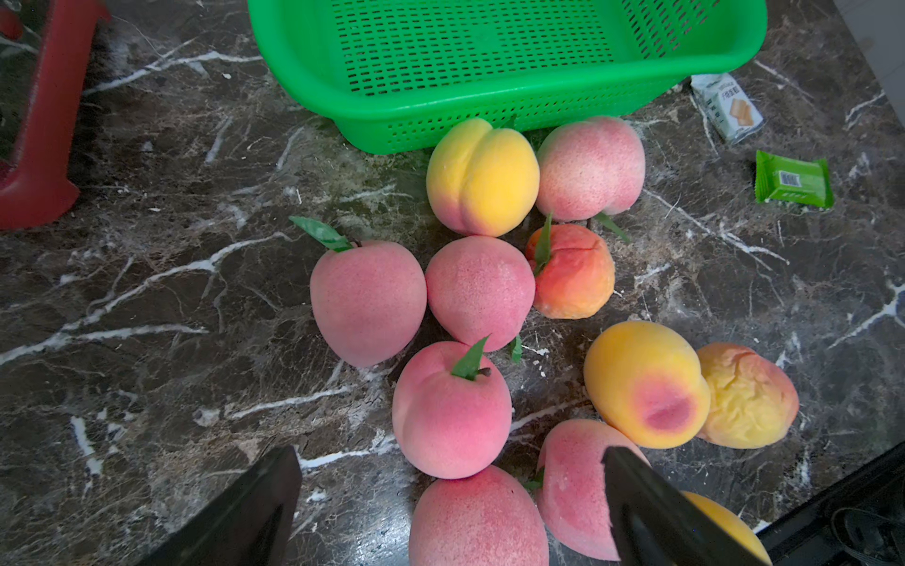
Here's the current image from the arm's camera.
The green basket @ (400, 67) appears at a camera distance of twenty-nine centimetres.
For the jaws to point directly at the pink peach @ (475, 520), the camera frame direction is down.
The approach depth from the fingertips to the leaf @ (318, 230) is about thirteen centimetres.
